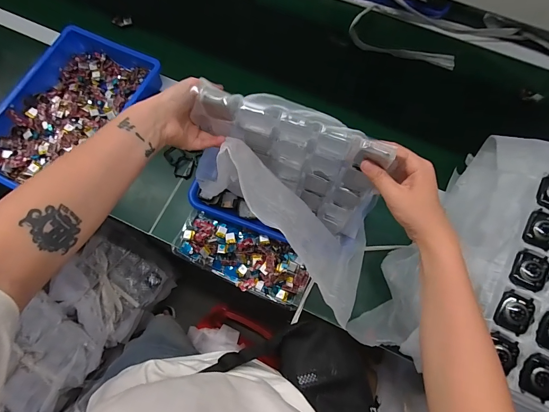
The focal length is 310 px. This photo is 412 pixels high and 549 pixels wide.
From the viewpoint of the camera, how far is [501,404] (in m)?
0.267

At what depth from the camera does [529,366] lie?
349 millimetres

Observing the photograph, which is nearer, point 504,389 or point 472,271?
point 504,389

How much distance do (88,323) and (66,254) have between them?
97.1 cm

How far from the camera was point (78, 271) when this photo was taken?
1136 mm

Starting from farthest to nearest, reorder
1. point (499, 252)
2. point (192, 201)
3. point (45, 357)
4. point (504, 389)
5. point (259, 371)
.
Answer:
point (45, 357)
point (192, 201)
point (259, 371)
point (499, 252)
point (504, 389)

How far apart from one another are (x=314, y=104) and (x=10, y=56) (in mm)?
846

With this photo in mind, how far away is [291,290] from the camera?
55.6 cm

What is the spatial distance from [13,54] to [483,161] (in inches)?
41.79

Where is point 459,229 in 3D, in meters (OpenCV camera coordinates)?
(0.266, 0.034, 0.447)

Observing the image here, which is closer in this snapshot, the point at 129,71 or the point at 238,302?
the point at 129,71

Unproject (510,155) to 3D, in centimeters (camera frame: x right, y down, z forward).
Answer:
(30.7, -6.6, 40.4)

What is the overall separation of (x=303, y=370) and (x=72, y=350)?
96.6 cm

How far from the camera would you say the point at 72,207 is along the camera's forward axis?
26.9 centimetres

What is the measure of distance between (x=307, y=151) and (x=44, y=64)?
2.121ft

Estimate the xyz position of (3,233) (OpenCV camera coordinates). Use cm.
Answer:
(-20.3, 2.1, 23.2)

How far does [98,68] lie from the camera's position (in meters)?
0.700

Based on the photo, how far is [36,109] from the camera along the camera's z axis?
0.664 m

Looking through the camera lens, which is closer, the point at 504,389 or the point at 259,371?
the point at 504,389

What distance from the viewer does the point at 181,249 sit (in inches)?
23.35

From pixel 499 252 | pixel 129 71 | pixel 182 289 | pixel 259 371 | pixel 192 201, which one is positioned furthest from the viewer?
pixel 182 289

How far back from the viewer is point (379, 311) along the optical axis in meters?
0.555

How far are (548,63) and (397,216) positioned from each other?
2.151 ft
